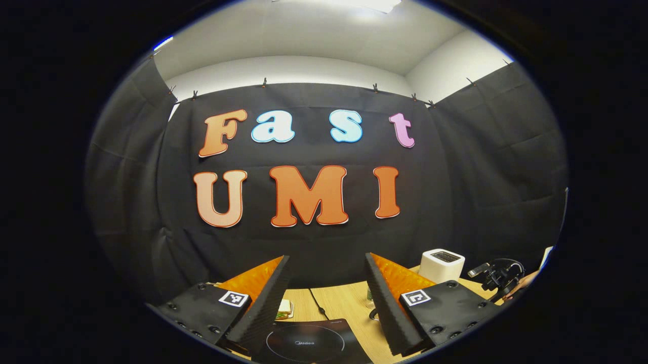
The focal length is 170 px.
<question>How far do you reckon the toaster at (442, 266) is from the point at (376, 236)? Roughly is fine.</question>
<answer>424 millimetres</answer>
<question>What's the distance from my viewpoint to the toaster at (442, 266)? Roughly is fine.</question>
<answer>471 millimetres</answer>
<question>What is the true 3D distance from the point at (332, 108) to the point at (359, 188)? Roughly is fine.</question>
<answer>674 millimetres</answer>
<question>Which is the more faraway one, the point at (341, 199) or the point at (332, 108)?</question>
<answer>the point at (332, 108)</answer>
